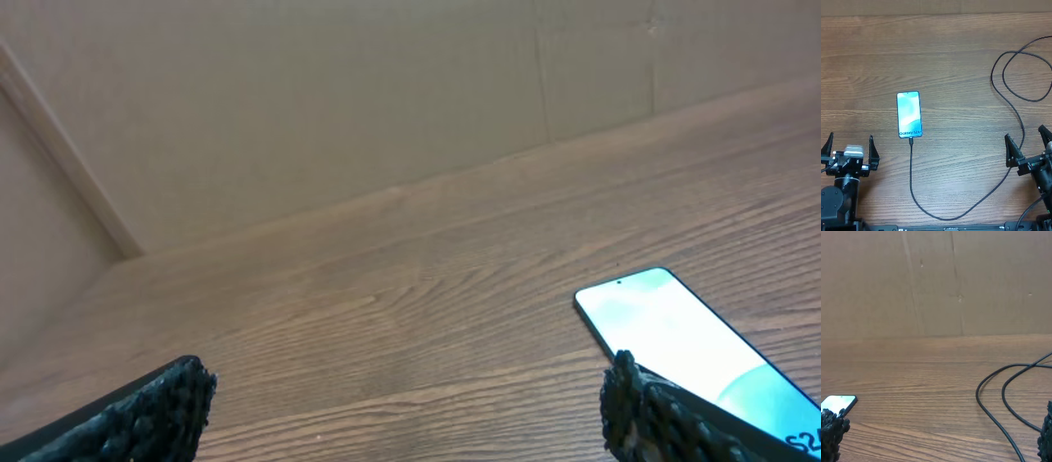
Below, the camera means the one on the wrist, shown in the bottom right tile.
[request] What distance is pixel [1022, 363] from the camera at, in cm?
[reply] Its depth is about 45.1cm.
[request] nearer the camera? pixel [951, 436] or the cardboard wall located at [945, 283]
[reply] The closer one is pixel [951, 436].
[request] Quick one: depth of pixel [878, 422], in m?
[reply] Close to 0.371m.
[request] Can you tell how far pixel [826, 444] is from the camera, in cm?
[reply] I'd estimate 8.4cm.
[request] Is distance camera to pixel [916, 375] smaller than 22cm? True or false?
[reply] false
